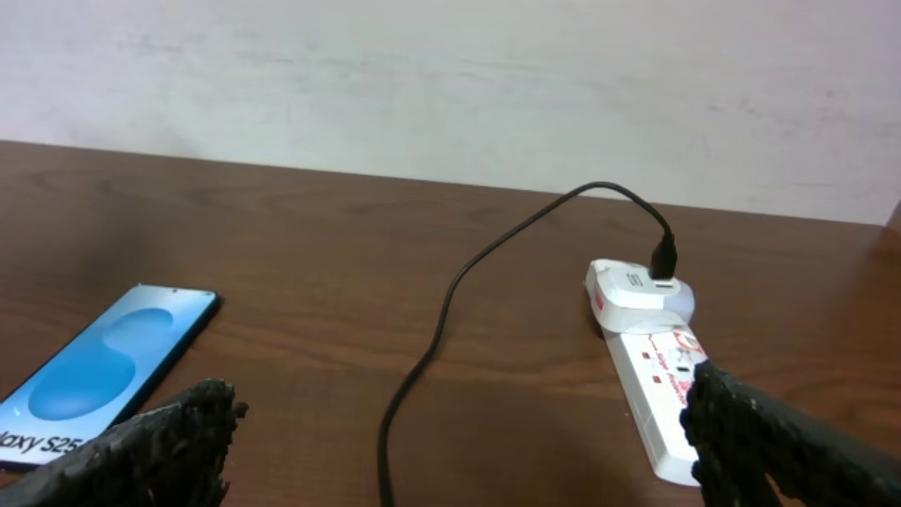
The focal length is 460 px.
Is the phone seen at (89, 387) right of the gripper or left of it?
left
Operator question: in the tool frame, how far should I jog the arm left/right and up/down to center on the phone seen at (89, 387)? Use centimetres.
22.2 centimetres to the left, 12.2 centimetres down
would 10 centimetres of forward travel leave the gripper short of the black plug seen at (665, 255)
yes
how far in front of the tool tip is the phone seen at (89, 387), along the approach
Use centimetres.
14.6 centimetres
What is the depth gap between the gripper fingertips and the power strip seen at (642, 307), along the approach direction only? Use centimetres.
22.0 centimetres
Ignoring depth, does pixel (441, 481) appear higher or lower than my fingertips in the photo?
lower
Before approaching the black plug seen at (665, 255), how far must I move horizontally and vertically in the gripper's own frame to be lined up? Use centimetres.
17.3 centimetres to the right, 8.3 centimetres down
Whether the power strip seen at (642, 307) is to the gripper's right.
yes
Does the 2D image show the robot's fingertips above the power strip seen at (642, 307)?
no
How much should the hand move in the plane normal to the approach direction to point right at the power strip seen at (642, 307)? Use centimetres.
14.5 centimetres to the right, 10.8 centimetres down
